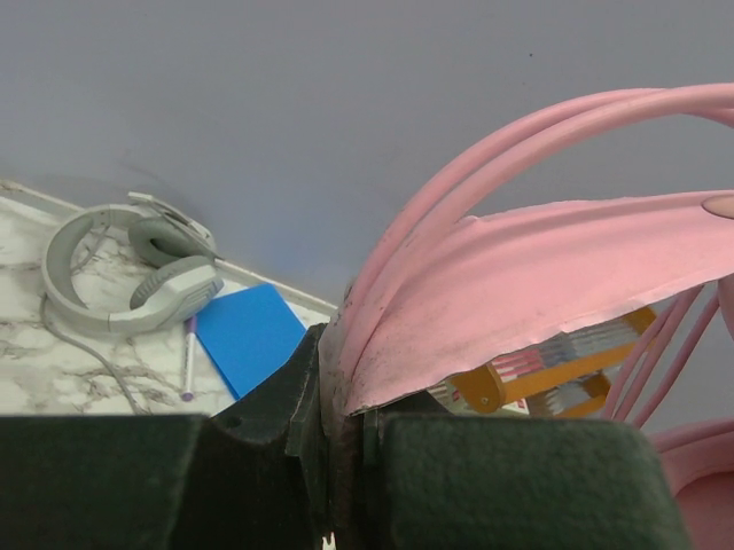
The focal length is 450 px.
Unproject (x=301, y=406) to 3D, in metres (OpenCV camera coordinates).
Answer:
(-0.013, 0.023, 0.081)

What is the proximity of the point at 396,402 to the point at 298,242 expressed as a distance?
0.629 meters

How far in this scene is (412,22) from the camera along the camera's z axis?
1.506 ft

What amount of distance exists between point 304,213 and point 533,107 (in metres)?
0.333

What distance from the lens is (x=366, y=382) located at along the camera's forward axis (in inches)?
3.60

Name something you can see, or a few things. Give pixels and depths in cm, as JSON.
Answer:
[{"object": "headband", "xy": [539, 269], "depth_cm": 9.3}, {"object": "grey headset", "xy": [116, 276], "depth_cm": 61.3}]

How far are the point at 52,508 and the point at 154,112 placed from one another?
614 mm

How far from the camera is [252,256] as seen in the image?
0.722 meters

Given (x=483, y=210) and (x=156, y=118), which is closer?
(x=156, y=118)

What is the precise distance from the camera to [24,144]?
0.588m

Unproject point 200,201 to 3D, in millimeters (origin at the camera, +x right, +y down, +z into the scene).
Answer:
(-246, -115, 646)

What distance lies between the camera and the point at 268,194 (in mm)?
631

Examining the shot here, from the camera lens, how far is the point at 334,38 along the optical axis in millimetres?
475

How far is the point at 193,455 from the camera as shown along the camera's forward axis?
0.032m

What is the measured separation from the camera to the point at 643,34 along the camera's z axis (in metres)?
0.456

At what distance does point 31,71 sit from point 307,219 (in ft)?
1.207

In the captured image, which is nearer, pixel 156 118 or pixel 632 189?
pixel 156 118

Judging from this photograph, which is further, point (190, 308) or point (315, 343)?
point (190, 308)
